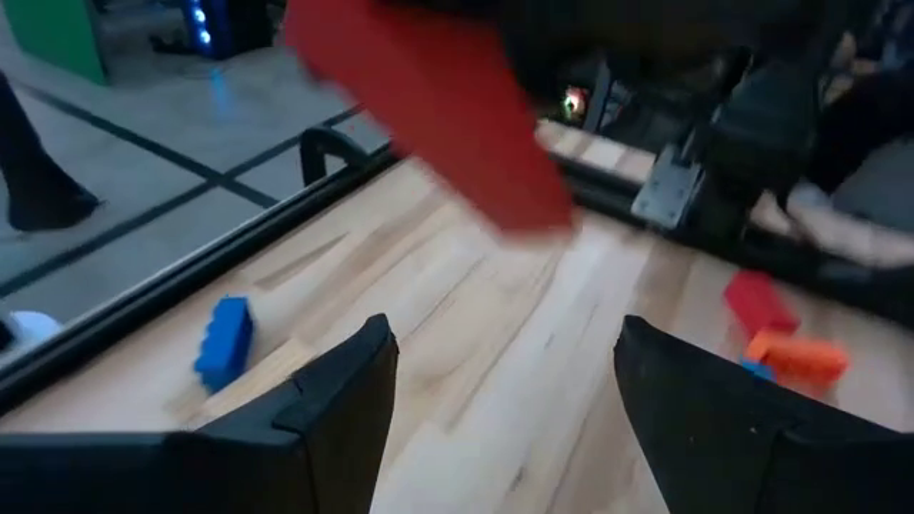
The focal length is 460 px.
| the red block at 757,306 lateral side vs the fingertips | right |
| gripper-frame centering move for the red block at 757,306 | right: 242 millimetres and down: 115 millimetres |
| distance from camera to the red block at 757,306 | 392 millimetres |
